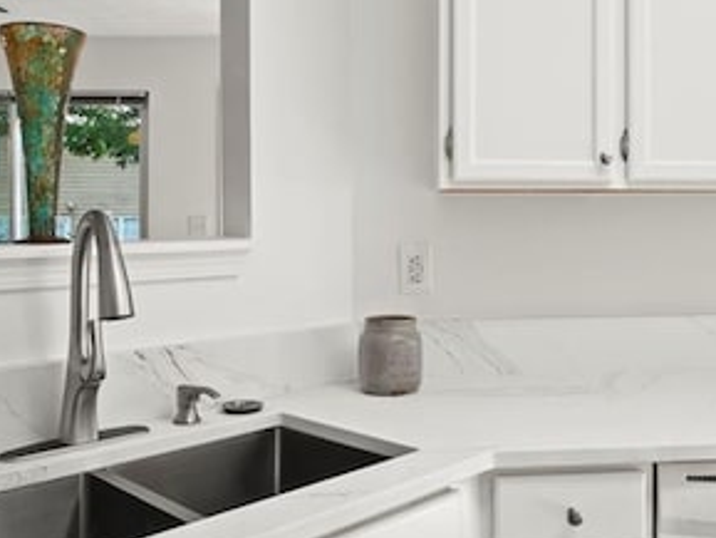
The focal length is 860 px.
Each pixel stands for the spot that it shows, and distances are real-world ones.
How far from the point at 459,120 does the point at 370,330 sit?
49 centimetres

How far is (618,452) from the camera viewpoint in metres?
1.44

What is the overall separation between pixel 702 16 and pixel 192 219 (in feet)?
15.8

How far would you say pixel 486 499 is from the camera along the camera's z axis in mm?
1472

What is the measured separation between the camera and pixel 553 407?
1.72m

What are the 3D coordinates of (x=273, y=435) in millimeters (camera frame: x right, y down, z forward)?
(-157, 316, 1712)

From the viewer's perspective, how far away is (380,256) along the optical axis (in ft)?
6.77

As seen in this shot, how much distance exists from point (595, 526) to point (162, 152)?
5.11m

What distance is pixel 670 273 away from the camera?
6.89 ft

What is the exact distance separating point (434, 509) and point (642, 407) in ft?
1.82

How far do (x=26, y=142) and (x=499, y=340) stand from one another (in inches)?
43.7

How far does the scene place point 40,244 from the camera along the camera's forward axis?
158cm

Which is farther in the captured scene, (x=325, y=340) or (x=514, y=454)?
(x=325, y=340)

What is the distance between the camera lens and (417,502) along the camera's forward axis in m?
1.37

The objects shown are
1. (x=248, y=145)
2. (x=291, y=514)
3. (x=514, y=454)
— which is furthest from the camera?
(x=248, y=145)

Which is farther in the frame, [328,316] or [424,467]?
[328,316]

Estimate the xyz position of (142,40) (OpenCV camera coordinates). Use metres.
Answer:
(-1.44, -1.55, 5.92)

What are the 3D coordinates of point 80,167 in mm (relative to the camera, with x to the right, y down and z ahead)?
(-1908, -718, 6184)

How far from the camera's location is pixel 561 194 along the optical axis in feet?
6.78

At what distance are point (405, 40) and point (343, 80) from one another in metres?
0.18

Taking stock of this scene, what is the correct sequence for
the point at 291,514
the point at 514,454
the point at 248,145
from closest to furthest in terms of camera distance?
the point at 291,514
the point at 514,454
the point at 248,145

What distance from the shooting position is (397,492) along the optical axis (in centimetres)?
130

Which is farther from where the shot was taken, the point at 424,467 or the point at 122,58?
the point at 122,58
